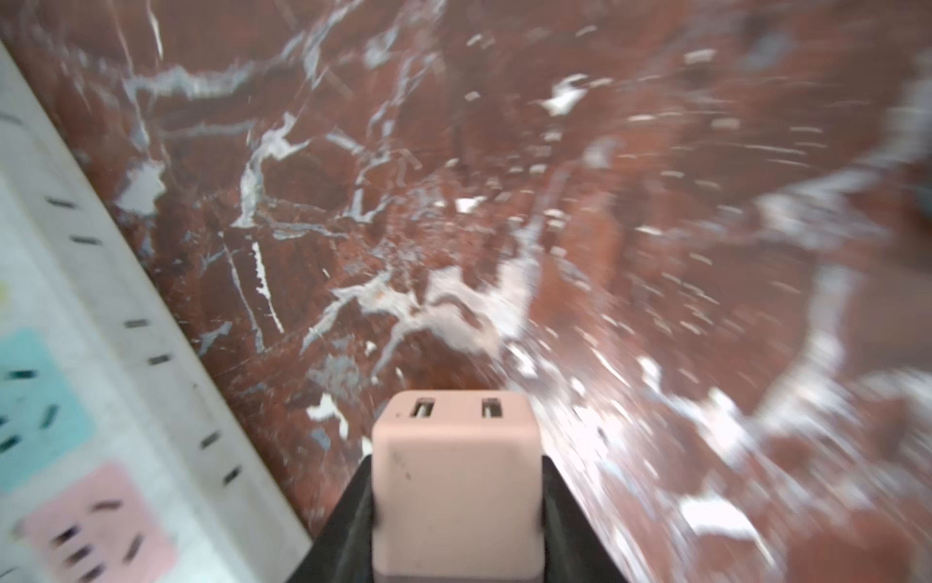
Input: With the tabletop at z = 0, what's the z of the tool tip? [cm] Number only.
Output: 2.9
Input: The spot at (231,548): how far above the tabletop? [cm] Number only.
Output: 2.8
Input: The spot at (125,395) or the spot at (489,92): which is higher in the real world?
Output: spot at (125,395)
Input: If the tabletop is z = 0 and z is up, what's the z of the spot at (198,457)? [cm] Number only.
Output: 2.3
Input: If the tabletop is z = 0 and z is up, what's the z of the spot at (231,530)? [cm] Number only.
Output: 2.6
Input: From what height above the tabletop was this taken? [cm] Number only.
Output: 12.1
